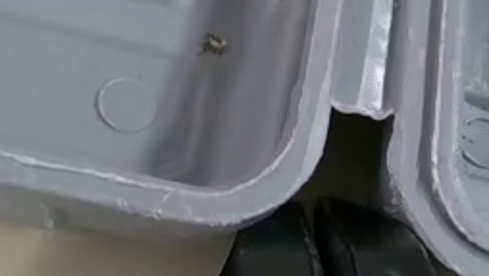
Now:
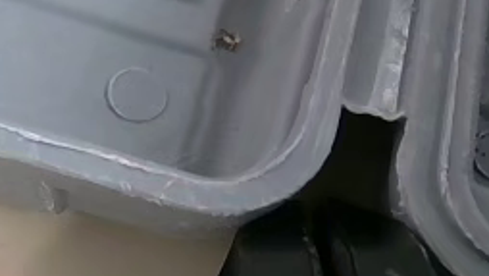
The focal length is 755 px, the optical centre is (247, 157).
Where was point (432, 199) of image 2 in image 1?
moved
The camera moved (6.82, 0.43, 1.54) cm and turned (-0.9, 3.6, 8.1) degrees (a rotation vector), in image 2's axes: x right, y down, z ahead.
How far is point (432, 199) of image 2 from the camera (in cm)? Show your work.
Match in image 1: it moved, so can't triangulate
Depth ~ 7.9 cm
